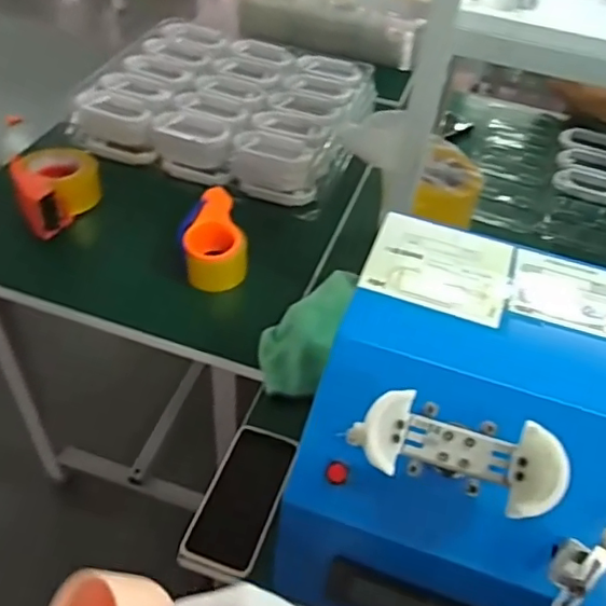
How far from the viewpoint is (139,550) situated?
1293 mm

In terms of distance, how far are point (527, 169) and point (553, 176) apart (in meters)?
0.052

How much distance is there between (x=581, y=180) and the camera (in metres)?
1.206

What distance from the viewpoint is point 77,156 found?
106.0 centimetres

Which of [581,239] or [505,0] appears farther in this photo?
[581,239]

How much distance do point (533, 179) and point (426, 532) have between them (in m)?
0.911

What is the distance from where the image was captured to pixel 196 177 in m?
1.118

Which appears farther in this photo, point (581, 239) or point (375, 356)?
point (581, 239)

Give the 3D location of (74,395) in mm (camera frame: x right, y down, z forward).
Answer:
(-658, 266, 1812)

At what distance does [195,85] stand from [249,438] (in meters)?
0.747

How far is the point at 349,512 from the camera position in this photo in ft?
1.581

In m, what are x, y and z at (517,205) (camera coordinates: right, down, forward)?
(0.401, -0.183, 1.156)

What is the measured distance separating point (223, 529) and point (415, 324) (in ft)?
1.052

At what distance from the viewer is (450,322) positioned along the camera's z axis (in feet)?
1.795

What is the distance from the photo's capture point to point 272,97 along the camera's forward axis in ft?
3.886

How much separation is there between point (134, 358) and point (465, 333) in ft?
4.765

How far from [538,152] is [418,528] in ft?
3.300

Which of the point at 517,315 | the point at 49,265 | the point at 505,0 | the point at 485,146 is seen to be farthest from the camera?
the point at 485,146

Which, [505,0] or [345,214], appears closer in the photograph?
[505,0]

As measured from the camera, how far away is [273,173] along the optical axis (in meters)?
1.068

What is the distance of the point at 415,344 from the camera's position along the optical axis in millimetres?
549

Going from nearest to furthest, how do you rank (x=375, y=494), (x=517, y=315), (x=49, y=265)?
(x=375, y=494), (x=517, y=315), (x=49, y=265)

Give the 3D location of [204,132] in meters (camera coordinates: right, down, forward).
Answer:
(-0.171, -0.296, 1.083)
